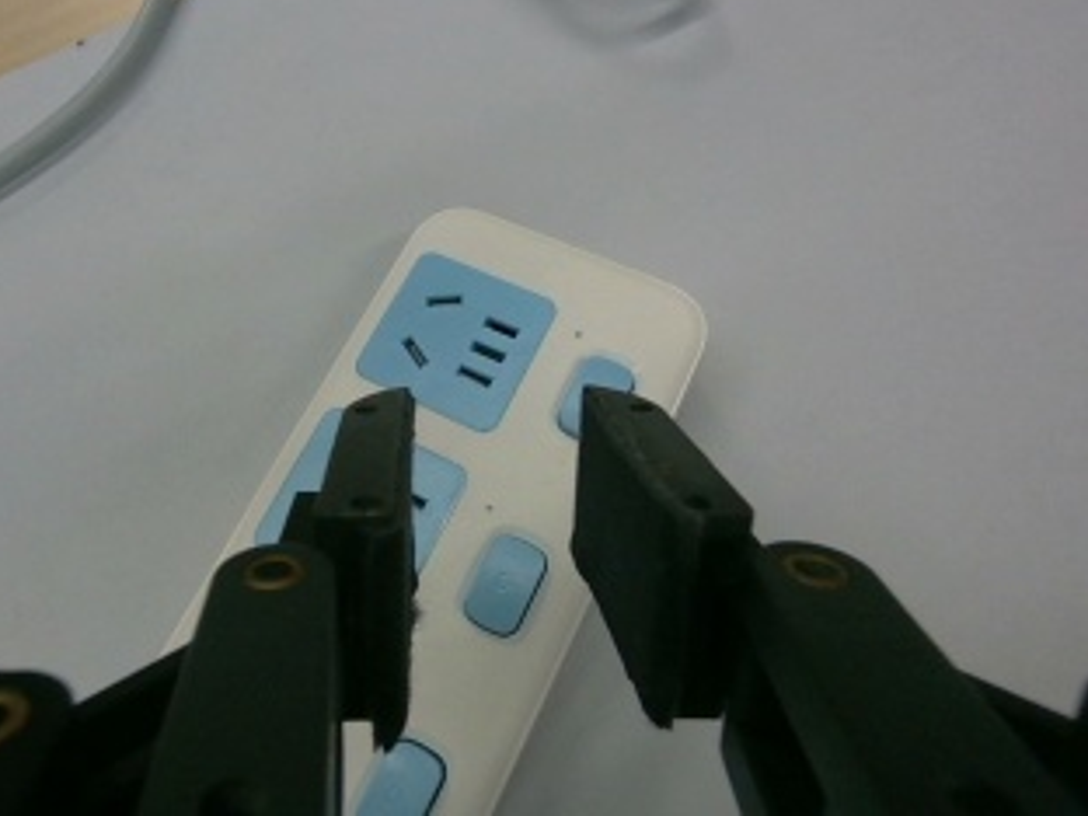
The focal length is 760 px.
Input: Could you estimate how far the blue switch @ (514, 563) is from the camera?
1. 14.7 cm
2. 38.0 cm
3. 61.1 cm
4. 23.7 cm
Output: 1.
Input: Could you estimate how far the power strip is from the camera?
1. 16.6 cm
2. 26.1 cm
Output: 1.
Input: Width of the blue switch @ (514, 563) please.
1. 2.3 cm
2. 1.1 cm
Output: 2.
Input: Whats the length of the blue switch @ (514, 563)
1. 1.8 cm
2. 3.1 cm
Output: 1.
